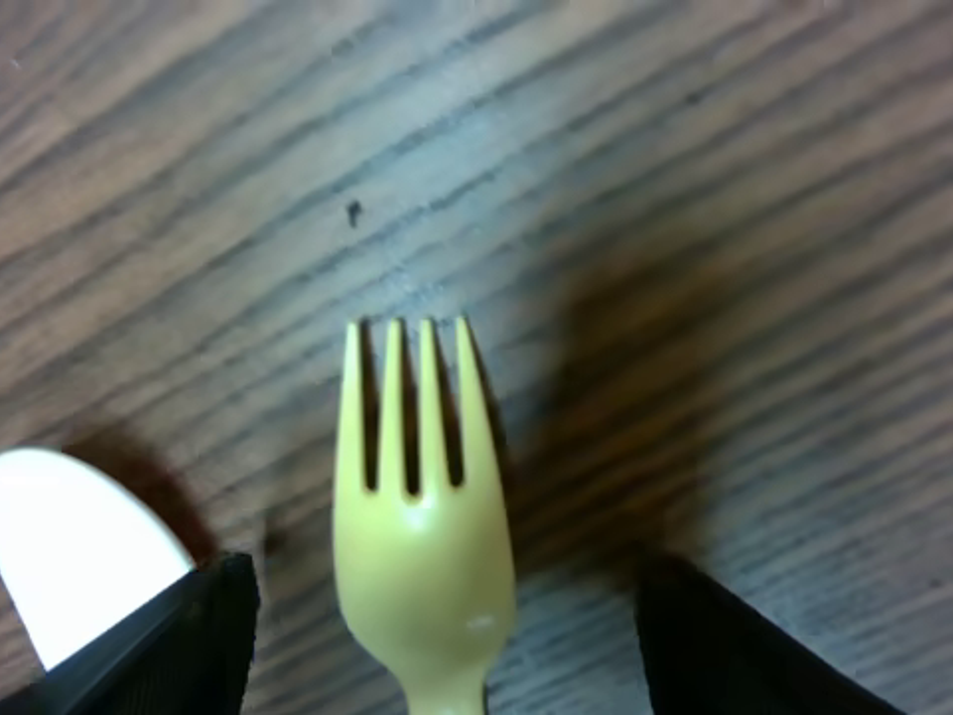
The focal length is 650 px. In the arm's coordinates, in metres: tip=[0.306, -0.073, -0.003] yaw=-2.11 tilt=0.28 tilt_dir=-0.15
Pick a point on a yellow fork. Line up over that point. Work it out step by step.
Yellow fork: at (419, 537)
Where the gripper would land: (435, 590)
Offset right in the picture: about -0.003 m
Offset up in the picture: about 0.009 m
Picture right, in the arm's axes = (cos(yaw), sin(yaw)) = (cos(-2.11), sin(-2.11)) = (-0.513, -0.858)
Picture up, in the arm's axes = (-sin(yaw), cos(yaw)) = (0.858, -0.513)
Move = offset right * picture right + offset up * picture up = -0.003 * (-0.513, -0.858) + 0.009 * (0.858, -0.513) = (0.009, -0.002) m
Goal = tip + move = (0.306, -0.073) + (0.009, -0.002) = (0.315, -0.075) m
Length of the move = sqrt(0.009^2 + (-0.002)^2) = 0.009 m
Lined up before the move (within 0.02 m)? 0.009 < 0.02, so yes
